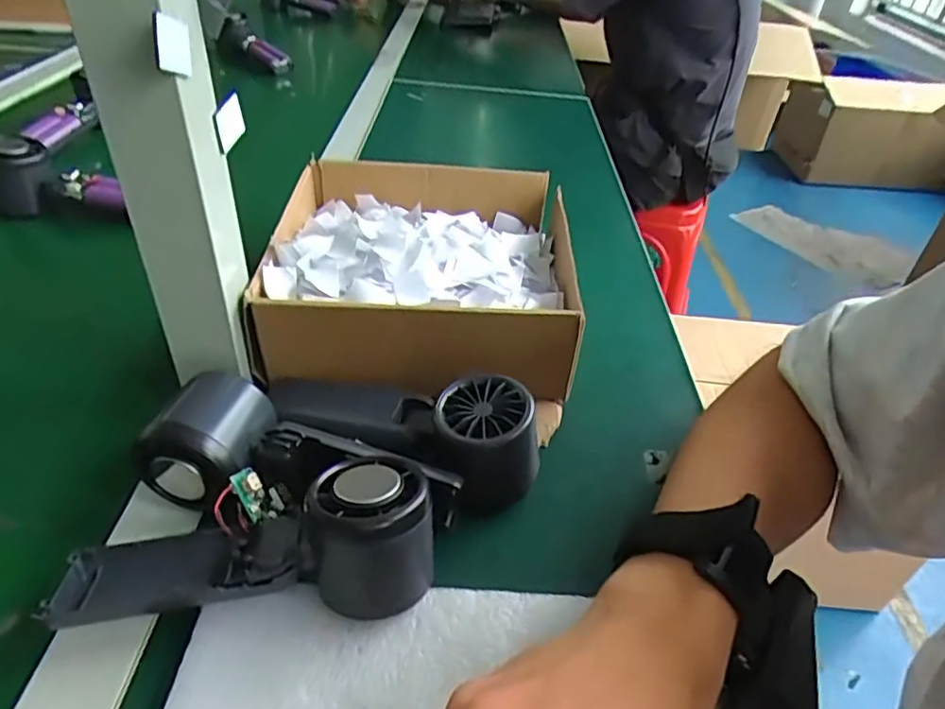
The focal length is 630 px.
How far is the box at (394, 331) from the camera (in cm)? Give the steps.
Edges: (244, 304), (583, 304)
True size ≈ 24.8 cm
Size in pixels = 583 - 244 = 339 px
Distance from the camera = focal length · true size / size in pixels = 630 · 24.8 / 339 = 46.1 cm
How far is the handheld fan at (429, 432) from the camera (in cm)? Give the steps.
Edges: (277, 417), (536, 410)
True size ≈ 14.9 cm
Size in pixels = √((536 - 277)² + (417 - 410)²) = 259 px
Distance from the camera = focal length · true size / size in pixels = 630 · 14.9 / 259 = 36.2 cm
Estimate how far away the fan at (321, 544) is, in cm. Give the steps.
Edges: (71, 556), (434, 546)
True size ≈ 16.7 cm
Size in pixels = √((434 - 71)² + (556 - 546)²) = 363 px
Distance from the camera = focal length · true size / size in pixels = 630 · 16.7 / 363 = 29.0 cm
